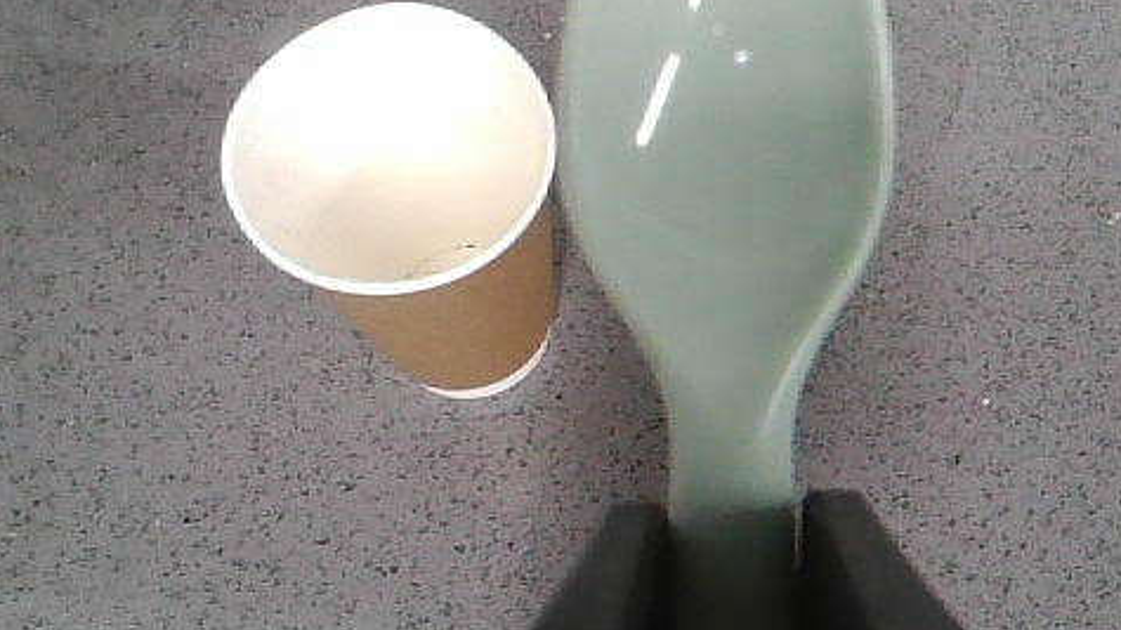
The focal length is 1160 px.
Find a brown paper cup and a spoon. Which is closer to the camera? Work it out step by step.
Brown paper cup: pixel (388, 145), depth ~ 36.6 cm
Spoon: pixel (723, 62), depth ~ 12.9 cm
Compare the depths: 12.9 < 36.6
Closer: spoon
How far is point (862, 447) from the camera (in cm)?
41.7
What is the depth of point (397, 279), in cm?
40.0
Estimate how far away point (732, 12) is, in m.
0.130
